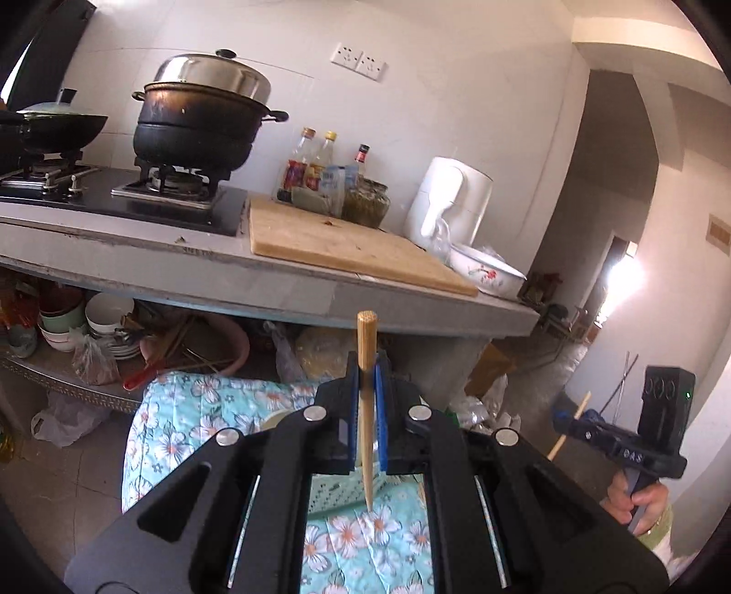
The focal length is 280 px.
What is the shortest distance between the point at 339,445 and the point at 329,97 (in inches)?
36.97

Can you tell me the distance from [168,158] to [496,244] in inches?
54.18

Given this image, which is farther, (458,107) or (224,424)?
(458,107)

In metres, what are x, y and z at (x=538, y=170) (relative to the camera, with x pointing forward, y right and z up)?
(1.192, 0.912, 0.641)

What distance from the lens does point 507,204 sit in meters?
1.21

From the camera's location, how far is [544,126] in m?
1.07

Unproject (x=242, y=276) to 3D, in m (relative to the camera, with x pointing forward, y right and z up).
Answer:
(0.337, -0.161, 0.019)

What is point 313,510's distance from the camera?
29.3 centimetres

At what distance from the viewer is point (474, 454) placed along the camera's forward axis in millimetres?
65

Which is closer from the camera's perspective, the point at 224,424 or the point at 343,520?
the point at 343,520

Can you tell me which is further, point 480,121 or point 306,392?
point 480,121

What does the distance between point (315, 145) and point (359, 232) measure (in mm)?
358

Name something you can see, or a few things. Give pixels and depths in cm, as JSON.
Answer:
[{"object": "floral cloth", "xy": [182, 411], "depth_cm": 36.0}]

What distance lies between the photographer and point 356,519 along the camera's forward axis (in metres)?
0.32

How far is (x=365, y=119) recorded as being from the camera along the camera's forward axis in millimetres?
807

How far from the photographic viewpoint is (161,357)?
465mm

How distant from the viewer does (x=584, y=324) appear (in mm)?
3739

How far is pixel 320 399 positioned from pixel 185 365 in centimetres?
56.8
